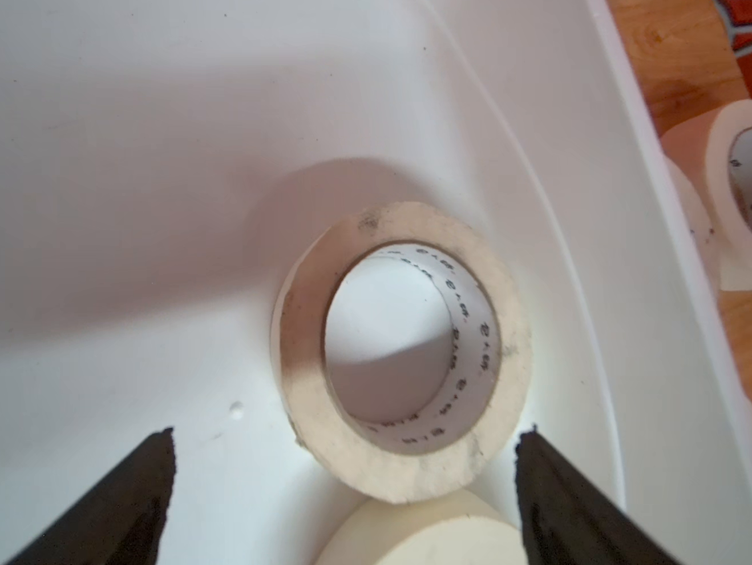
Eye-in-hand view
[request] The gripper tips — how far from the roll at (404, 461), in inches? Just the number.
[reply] 2.7
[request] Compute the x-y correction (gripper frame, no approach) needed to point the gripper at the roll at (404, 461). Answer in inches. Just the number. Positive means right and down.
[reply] [1.0, 2.1]
